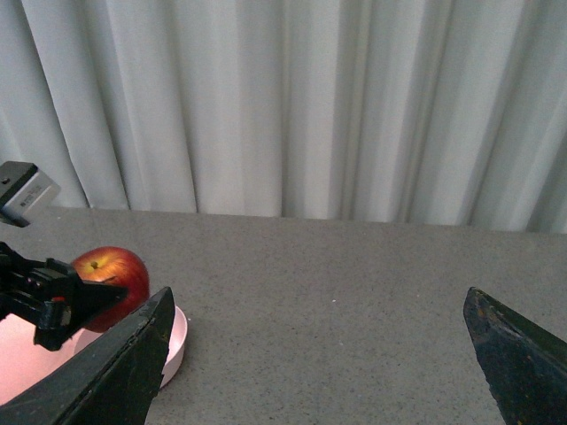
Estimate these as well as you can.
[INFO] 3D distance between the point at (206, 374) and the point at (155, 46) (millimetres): 492
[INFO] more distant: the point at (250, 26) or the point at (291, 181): point at (291, 181)
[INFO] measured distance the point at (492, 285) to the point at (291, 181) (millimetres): 396
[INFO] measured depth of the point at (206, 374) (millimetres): 408
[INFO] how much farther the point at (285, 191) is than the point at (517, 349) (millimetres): 655
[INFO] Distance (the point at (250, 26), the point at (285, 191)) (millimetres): 315
